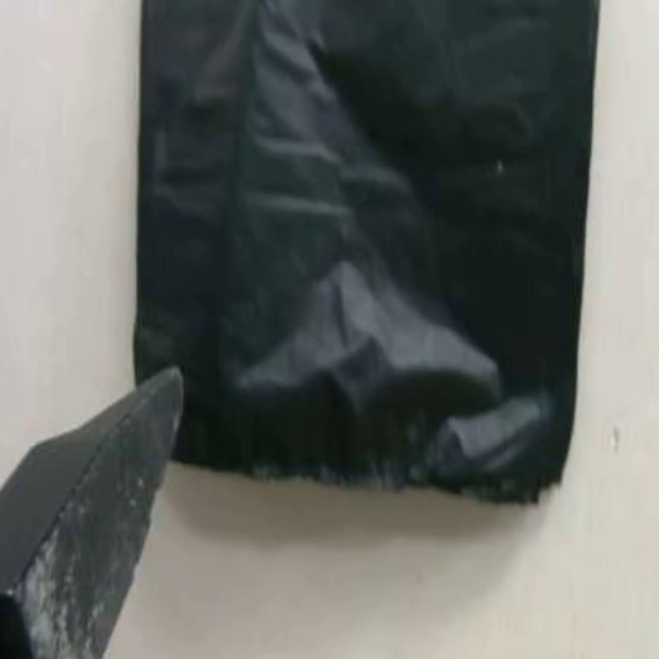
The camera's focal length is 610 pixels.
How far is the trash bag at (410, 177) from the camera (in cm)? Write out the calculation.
True size ~ 29.6 cm
Opposite edges: (139, 168), (587, 183)
Size in the image = sqrt((587 - 139)**2 + (183 - 168)**2) = 448 px
Distance from the camera = focal length * true size / size in the image = 610 * 29.6 / 448 = 40.3 cm
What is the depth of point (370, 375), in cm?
38.3
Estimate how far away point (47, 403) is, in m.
0.490
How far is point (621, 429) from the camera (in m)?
0.419
